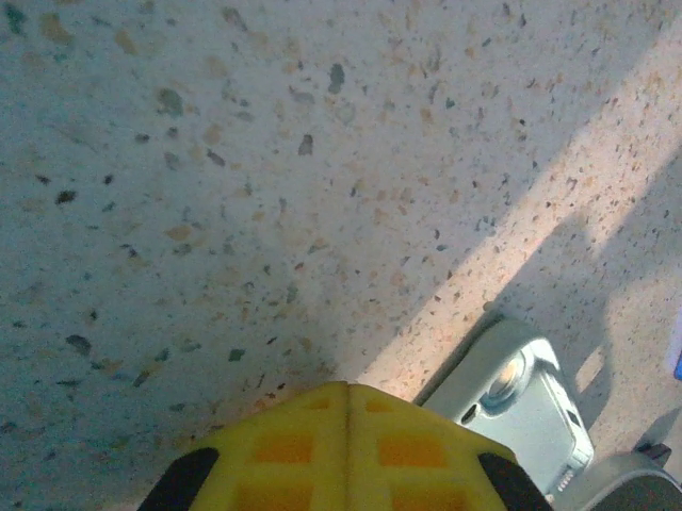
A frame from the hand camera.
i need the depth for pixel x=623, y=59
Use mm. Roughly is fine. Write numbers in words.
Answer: One hundred twelve millimetres
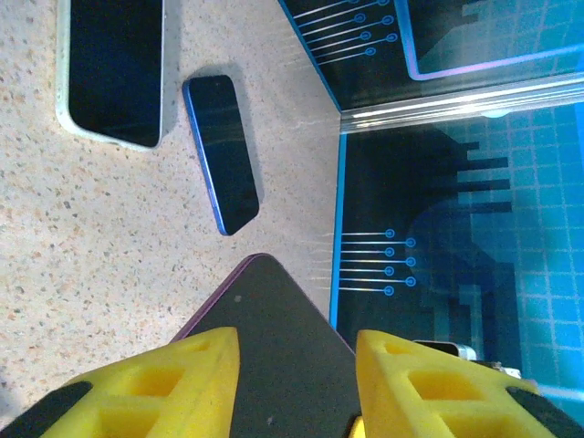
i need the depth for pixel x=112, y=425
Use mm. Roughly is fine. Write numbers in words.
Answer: Fifty-nine millimetres
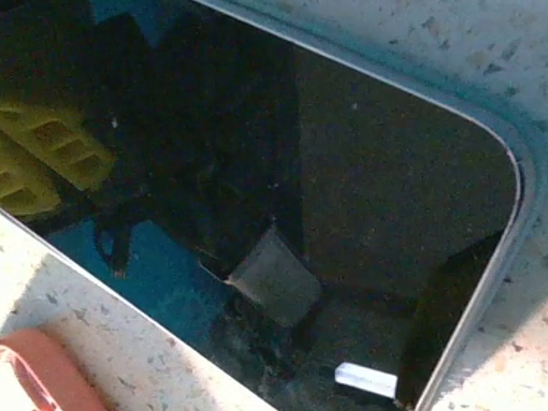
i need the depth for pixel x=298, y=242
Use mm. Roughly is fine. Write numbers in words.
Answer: One hundred seventeen millimetres
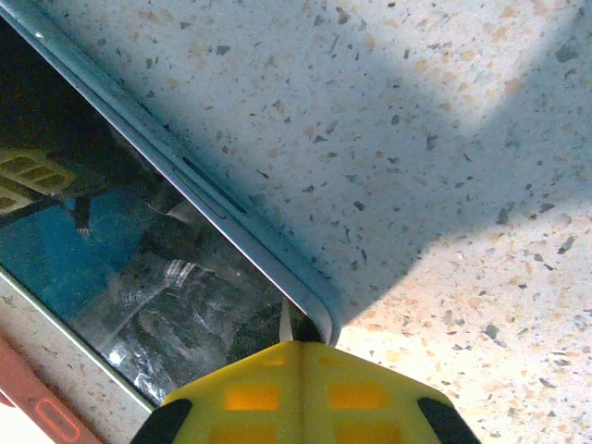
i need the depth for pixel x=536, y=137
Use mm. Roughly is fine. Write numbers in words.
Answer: Eighty-one millimetres
